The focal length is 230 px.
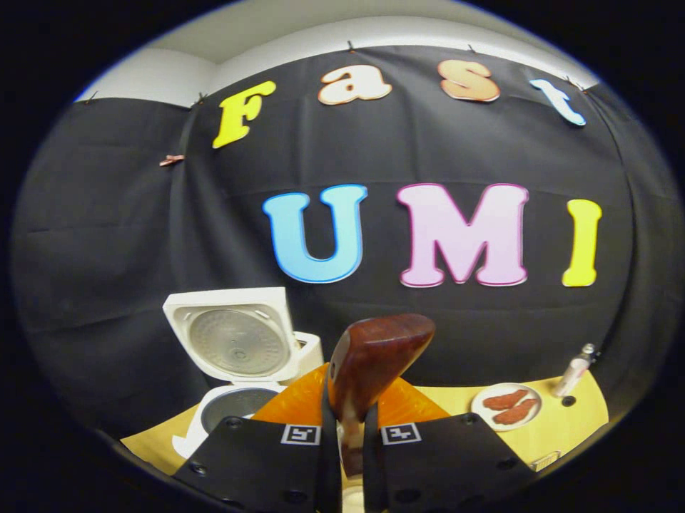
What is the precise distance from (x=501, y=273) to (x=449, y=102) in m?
0.600

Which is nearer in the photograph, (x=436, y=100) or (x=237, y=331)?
(x=237, y=331)

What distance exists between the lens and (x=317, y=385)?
100 mm

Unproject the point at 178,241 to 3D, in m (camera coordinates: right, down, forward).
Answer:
(-0.747, -0.084, 0.838)

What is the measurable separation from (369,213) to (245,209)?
0.426 meters

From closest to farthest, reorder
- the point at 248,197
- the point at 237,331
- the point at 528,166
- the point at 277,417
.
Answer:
the point at 277,417 < the point at 237,331 < the point at 528,166 < the point at 248,197

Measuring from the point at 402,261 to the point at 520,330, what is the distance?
0.444 m

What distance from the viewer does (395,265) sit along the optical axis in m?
0.594

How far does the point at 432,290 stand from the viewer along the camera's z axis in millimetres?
571

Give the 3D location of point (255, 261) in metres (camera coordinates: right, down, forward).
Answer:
(-0.291, 0.016, 0.729)

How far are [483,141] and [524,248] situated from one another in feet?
1.186

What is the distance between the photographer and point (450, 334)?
56.3 cm

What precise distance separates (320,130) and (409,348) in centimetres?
73.0

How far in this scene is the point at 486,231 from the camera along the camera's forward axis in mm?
510

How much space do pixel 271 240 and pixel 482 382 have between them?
2.861 ft

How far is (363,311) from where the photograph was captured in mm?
634

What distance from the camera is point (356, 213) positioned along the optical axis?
603 mm

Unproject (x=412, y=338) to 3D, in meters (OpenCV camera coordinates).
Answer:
(0.022, 0.029, 0.066)

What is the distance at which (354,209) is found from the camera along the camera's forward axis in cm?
60.2

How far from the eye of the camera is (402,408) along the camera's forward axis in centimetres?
7.7

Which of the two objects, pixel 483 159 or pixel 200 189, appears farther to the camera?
pixel 200 189

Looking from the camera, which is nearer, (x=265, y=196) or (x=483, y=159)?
(x=483, y=159)

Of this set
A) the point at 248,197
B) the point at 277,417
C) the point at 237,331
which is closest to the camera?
the point at 277,417
